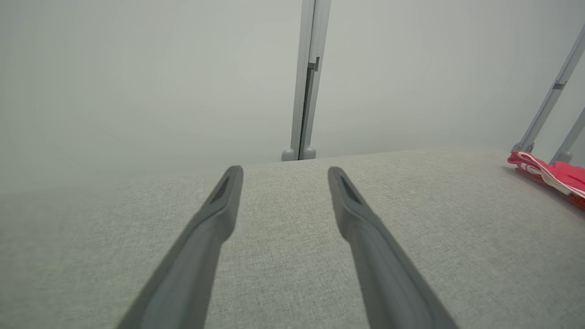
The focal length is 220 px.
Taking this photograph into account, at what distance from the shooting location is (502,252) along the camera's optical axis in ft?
0.721

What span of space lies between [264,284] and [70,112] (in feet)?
1.928

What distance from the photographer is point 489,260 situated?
0.211 metres

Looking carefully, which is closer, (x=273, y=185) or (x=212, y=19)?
(x=273, y=185)

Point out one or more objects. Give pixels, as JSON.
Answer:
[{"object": "garment", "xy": [548, 176]}]

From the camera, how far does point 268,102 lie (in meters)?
0.587

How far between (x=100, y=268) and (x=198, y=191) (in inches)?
4.89

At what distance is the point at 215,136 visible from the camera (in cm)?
59.3

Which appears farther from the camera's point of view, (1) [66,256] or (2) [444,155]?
(2) [444,155]

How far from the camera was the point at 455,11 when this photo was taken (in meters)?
0.589

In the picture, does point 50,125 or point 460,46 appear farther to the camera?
point 460,46

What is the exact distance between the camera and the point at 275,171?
345 mm

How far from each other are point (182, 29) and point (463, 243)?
592mm

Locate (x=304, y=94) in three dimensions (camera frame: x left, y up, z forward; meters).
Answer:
(-0.037, 0.180, 0.621)

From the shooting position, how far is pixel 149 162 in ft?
1.899

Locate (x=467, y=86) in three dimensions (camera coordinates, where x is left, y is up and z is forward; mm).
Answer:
(-592, 245, 726)

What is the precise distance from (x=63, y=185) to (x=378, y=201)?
2.402 ft

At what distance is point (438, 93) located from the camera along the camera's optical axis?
715 millimetres
